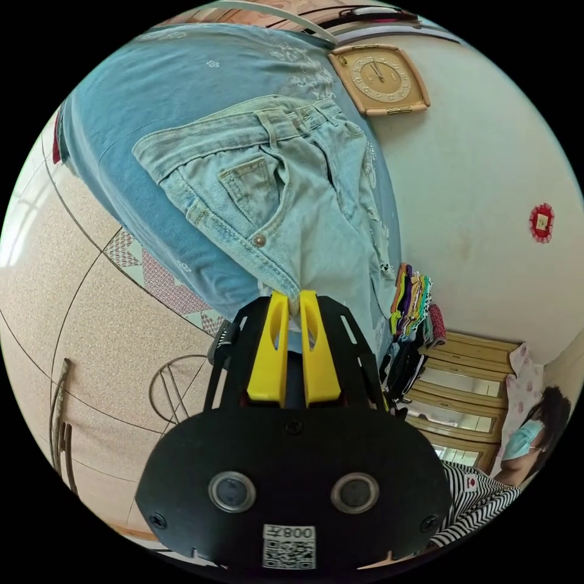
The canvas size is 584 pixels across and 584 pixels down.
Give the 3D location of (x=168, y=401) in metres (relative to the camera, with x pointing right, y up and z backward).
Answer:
(-0.640, -0.531, -0.622)

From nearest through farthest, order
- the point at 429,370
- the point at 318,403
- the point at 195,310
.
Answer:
the point at 318,403 < the point at 195,310 < the point at 429,370

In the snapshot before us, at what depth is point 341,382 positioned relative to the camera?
6.5cm

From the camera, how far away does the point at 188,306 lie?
694mm

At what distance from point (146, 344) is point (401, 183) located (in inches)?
56.72

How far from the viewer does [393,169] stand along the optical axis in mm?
627

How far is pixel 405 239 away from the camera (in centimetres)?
93.4

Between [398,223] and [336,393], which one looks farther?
[398,223]

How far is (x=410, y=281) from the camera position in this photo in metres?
0.92

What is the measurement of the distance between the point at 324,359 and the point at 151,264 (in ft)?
2.53

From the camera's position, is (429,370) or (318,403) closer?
(318,403)

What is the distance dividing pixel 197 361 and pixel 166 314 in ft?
0.94

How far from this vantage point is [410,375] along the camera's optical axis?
0.95 metres

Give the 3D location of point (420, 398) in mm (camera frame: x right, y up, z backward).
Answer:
(1225, -992, -1214)

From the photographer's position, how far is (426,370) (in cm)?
133.2

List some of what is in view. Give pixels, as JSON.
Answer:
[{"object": "blue patterned bed cover", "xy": [158, 109]}, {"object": "square clock", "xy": [379, 79]}]

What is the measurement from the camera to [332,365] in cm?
7.2

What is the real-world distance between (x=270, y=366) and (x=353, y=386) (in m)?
0.04
